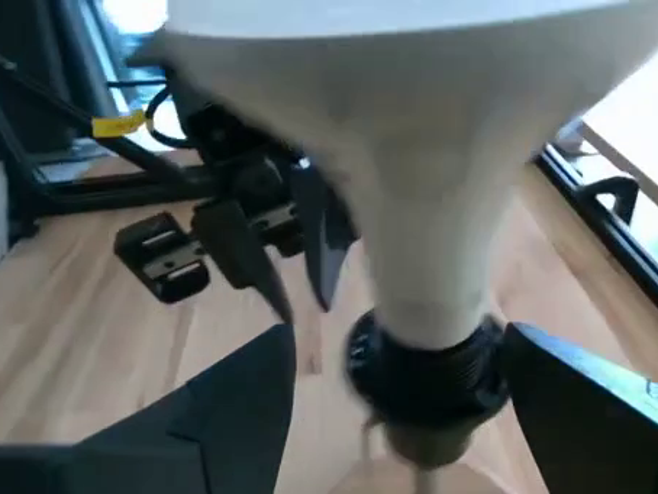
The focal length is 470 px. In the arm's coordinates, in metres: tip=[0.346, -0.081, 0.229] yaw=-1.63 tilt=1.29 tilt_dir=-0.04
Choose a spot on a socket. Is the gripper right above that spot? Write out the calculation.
Socket: at (423, 370)
Where the gripper would land: (403, 342)
Gap right in the image ≈ 0.005 m
Gap up in the image ≈ -0.004 m
Image right, in the arm's axes = (cos(yaw), sin(yaw)) = (cos(-1.63), sin(-1.63)) = (-0.059, -0.998)
Image up, in the arm's axes = (-sin(yaw), cos(yaw)) = (0.998, -0.059)
Move = gap right · image right + gap up · image up = 0.005 · (-0.059, -0.998) + (-0.004) · (0.998, -0.059) = (-0.004, -0.005) m
Target = tip + move = (0.346, -0.081) + (-0.004, -0.005) = (0.342, -0.086) m
Length of the move = √((-0.004)² + (-0.005)²) = 0.006 m
Lined up (within 0.02 m)? 0.006 < 0.02, so yes
